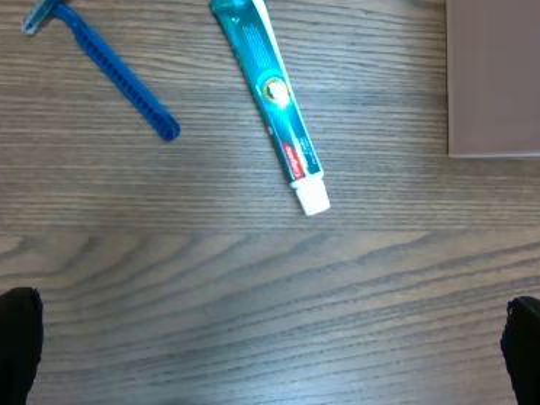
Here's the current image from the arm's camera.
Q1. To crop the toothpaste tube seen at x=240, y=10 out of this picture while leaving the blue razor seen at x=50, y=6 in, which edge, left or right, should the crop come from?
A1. right

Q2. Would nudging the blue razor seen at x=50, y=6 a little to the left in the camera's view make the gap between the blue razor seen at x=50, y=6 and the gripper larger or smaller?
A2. larger

